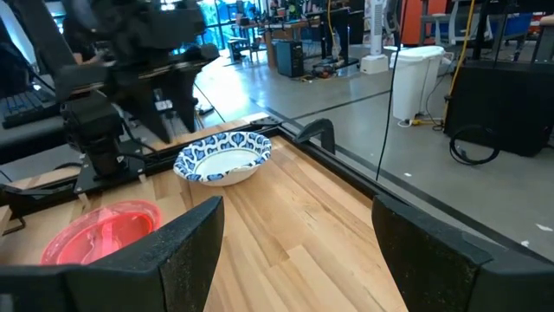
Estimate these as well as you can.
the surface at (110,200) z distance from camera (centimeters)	50.6
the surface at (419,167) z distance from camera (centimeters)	194.8
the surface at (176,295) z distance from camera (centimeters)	6.5
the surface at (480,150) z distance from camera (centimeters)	200.4
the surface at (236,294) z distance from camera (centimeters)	30.5
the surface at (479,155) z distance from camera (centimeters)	195.4
